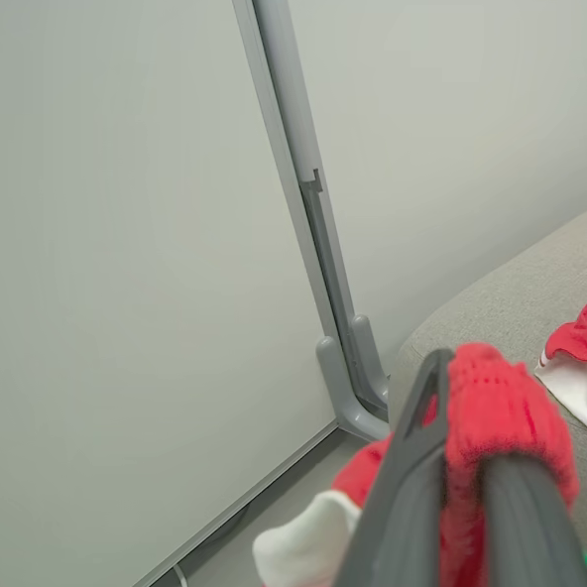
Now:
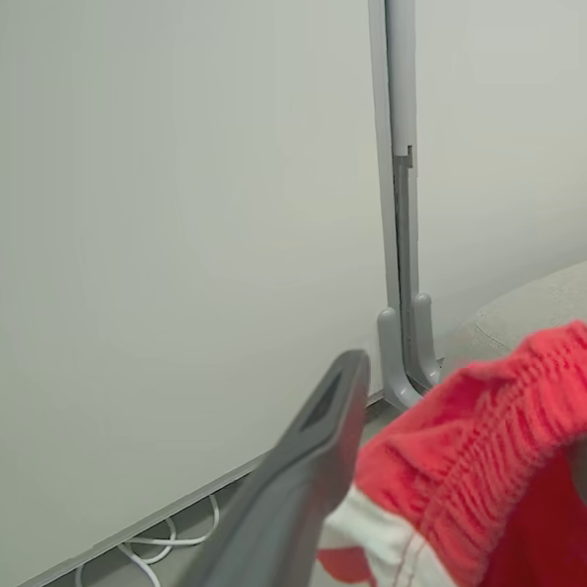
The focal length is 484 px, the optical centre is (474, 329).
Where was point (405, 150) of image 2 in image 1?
[311, 174]
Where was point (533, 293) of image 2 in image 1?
[466, 304]
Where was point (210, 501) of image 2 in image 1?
[175, 572]
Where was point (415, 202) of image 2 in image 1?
[332, 226]
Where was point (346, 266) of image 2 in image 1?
[270, 305]
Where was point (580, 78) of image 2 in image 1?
[481, 69]
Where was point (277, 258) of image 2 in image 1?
[192, 313]
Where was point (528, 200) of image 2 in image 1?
[450, 200]
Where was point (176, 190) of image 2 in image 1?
[63, 268]
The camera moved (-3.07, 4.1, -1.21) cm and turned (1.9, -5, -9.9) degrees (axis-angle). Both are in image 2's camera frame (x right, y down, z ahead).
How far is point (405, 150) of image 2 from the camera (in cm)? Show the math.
Same point in image 1: (311, 174)
Lens distortion: small
Without the rotation = (311, 174) rotated by (-1.9, 5, 9.9) degrees = (385, 174)
Shift in y = 174 - 150 = 24 px
Pixels from centre = 174 - 329 = -155 px
Depth = (focal length * move down - pixels from centre * move ahead) / shift = (484 * 4.1 - (-155) * (-1.21)) / 24 = (1984.4 - 187.55) / 24 = 1796.85 / 24 = 74.9 cm
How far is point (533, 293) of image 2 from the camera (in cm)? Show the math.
Same point in image 1: (466, 304)
Lens distortion: small
Without the rotation = (466, 304) rotated by (-1.9, 5, 9.9) degrees = (511, 323)
Shift in y = 323 - 293 = 30 px
Pixels from centre = 323 - 329 = -6 px
Depth = (focal length * move down - pixels from centre * move ahead) / shift = (484 * 4.1 - (-6) * (-1.21)) / 30 = (1984.4 - 7.26) / 30 = 1977.14 / 30 = 65.9 cm
